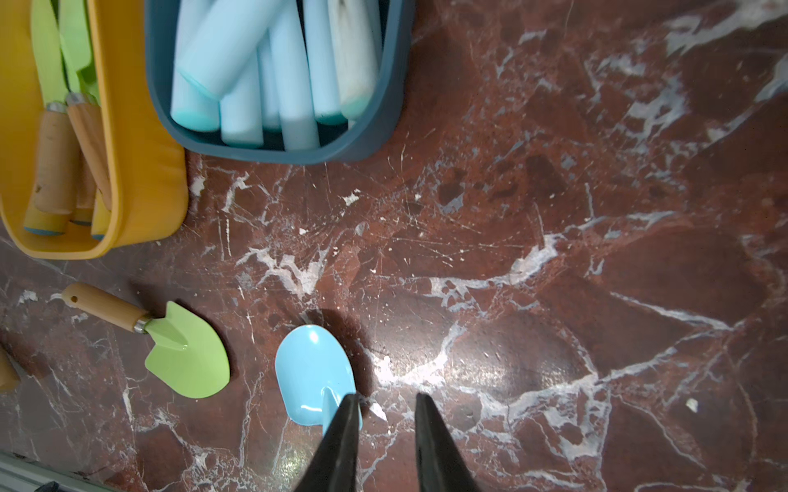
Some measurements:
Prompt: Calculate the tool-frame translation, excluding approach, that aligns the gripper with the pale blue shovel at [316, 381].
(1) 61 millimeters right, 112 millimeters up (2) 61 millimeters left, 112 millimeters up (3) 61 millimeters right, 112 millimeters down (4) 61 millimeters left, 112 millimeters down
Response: (4)

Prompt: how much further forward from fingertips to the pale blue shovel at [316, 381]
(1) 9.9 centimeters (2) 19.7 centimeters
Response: (1)

